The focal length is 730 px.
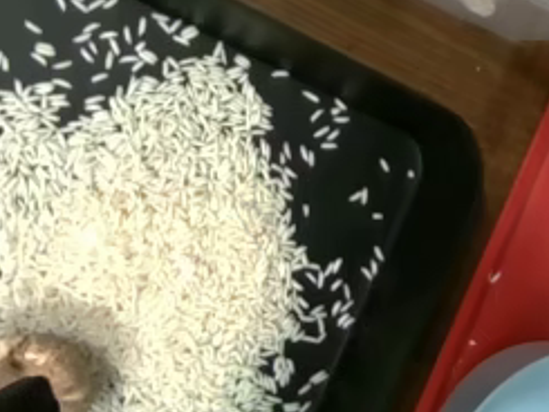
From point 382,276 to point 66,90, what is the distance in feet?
0.46

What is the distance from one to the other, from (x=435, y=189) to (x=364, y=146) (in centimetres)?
3.4

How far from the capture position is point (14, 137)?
27.8 cm

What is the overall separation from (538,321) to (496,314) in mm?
21

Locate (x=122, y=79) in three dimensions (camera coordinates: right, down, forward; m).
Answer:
(-0.054, -0.047, 0.279)

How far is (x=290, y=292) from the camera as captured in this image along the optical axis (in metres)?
0.29

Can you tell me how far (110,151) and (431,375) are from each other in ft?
0.52

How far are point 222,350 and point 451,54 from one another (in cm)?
15.0

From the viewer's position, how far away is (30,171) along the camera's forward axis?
279 millimetres

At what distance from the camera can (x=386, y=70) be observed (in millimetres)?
294

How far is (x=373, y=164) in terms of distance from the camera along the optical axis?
0.964ft

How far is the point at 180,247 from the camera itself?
28.4cm

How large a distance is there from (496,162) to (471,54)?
4.7cm

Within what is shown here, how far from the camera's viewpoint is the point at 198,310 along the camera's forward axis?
28.8 cm

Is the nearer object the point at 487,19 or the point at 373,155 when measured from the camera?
the point at 487,19

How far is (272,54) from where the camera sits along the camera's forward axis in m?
0.27

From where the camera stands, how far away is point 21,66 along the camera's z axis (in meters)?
0.28

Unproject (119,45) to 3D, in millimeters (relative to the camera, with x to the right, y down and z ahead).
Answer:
(-55, -59, 278)

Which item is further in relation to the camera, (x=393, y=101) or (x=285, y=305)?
(x=285, y=305)

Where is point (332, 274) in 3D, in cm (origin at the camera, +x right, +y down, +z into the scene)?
(2.4, 2.7, 29.7)

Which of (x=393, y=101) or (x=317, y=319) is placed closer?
(x=393, y=101)
